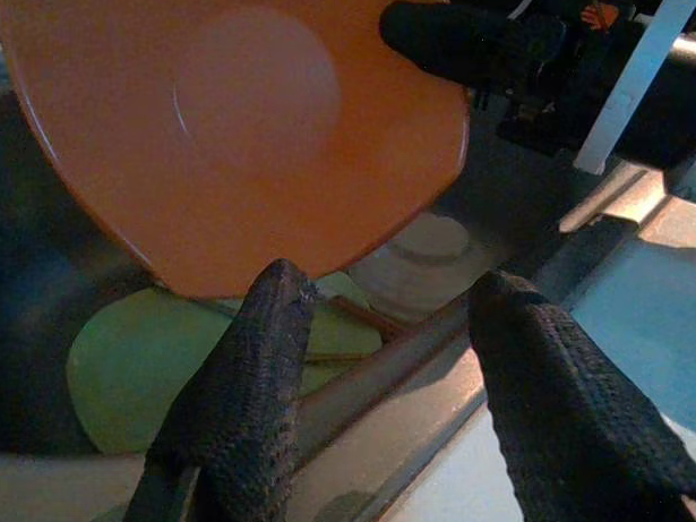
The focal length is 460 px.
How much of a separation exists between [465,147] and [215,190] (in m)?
0.125

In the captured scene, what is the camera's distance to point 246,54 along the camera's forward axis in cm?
22.4

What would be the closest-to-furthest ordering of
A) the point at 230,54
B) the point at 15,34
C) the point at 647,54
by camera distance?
the point at 647,54 < the point at 15,34 < the point at 230,54

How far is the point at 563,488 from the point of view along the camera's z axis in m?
0.063

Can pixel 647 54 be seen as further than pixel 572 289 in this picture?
No

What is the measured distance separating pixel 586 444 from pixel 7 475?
136mm

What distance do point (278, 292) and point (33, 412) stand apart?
29.7 centimetres

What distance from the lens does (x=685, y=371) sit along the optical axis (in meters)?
0.167

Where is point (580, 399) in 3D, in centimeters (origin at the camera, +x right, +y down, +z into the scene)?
(3.2, 1.9, 6.3)

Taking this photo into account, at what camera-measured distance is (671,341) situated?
0.178m

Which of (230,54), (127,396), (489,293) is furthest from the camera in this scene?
(127,396)

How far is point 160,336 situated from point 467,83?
28.4 cm

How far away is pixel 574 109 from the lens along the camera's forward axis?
165 mm

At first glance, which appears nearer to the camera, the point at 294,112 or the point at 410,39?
the point at 410,39

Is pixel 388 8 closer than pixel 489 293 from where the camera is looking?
No

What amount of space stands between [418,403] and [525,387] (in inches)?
2.98

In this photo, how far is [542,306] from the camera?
3.17 inches

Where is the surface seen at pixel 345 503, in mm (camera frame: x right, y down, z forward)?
(-1, 62, 117)

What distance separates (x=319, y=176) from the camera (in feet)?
0.769

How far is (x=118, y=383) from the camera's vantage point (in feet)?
1.044

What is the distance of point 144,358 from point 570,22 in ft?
1.071

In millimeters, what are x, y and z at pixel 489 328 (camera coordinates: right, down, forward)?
(28, 13, 90)

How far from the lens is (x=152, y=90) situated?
219 millimetres
